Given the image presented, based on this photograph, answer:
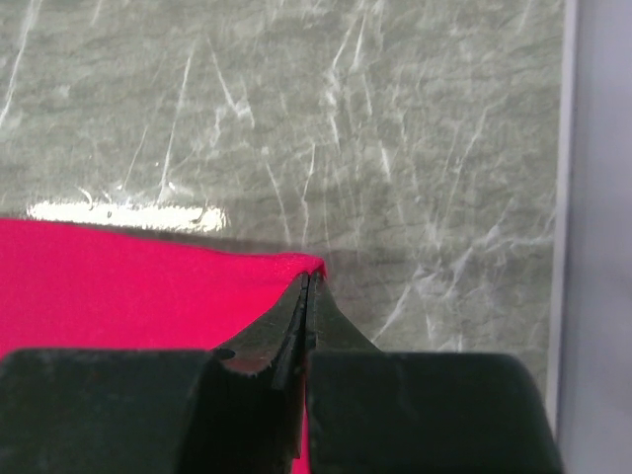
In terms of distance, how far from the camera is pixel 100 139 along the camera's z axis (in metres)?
0.255

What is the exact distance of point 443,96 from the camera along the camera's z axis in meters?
0.248

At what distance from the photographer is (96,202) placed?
25.6cm

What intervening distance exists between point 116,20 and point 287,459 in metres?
0.286

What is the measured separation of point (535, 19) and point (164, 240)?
0.916 ft

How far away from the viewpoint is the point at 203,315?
0.249 m

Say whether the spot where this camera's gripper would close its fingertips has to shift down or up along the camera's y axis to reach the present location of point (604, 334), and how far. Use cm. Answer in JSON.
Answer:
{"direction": "down", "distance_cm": 4.5}

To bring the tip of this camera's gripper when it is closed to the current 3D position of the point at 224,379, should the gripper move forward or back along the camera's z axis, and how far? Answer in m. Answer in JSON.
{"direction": "back", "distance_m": 0.109}

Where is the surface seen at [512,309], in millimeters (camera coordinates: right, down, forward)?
(122, 48, 250)

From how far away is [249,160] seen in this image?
0.252 meters

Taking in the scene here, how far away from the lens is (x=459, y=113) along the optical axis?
9.77 inches

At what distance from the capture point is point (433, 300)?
0.251 m

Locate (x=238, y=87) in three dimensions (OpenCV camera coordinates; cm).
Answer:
(-5.6, -9.6, 25.2)

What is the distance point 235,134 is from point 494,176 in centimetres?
16.9

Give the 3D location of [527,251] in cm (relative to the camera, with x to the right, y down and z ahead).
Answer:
(13.1, 1.1, 24.9)

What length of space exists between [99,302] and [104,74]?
0.151 meters

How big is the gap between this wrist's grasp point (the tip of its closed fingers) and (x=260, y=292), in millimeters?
103

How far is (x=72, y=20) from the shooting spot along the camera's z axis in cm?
25.4

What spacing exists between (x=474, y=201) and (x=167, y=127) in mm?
206

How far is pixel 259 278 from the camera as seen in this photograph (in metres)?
0.246

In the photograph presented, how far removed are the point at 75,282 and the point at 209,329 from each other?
9.6 centimetres

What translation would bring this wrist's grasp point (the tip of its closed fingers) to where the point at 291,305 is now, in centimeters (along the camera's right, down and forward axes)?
(-0.4, 0.1, -4.1)
